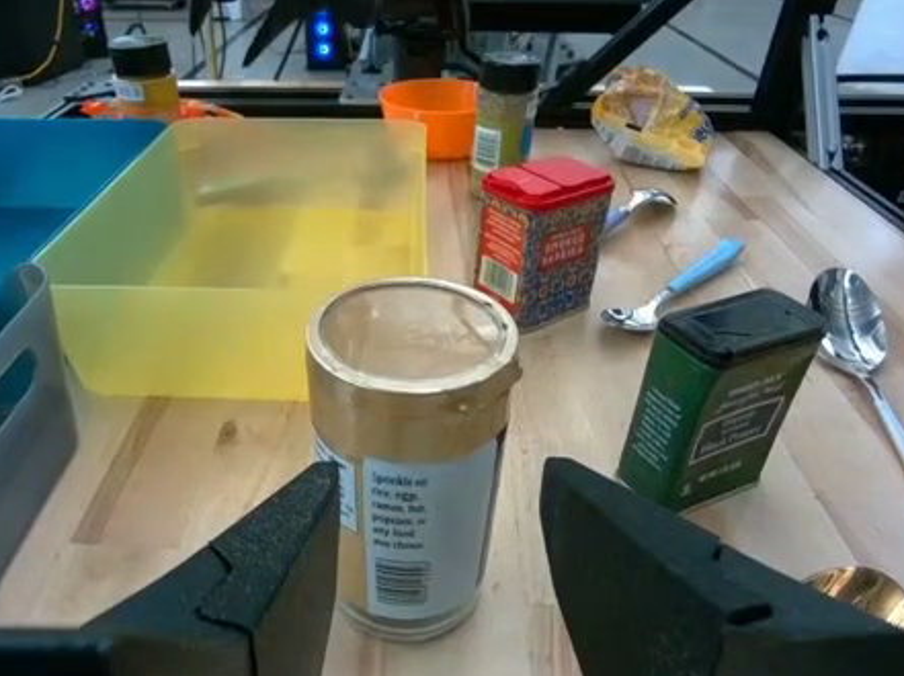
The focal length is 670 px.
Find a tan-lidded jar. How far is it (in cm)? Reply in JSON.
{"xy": [411, 457], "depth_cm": 17.4}
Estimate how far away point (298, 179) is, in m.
0.512
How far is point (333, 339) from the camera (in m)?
0.181
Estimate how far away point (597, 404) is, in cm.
33.4
